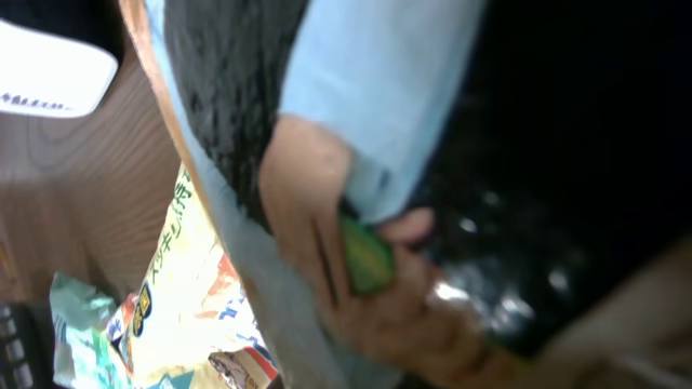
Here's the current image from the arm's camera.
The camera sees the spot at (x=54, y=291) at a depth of 293 mm.
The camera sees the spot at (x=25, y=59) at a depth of 167 mm.
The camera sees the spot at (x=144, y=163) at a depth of 202 mm.
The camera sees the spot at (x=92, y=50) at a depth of 179 mm.
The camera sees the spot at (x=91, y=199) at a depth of 279 mm.
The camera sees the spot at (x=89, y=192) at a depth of 279 mm.
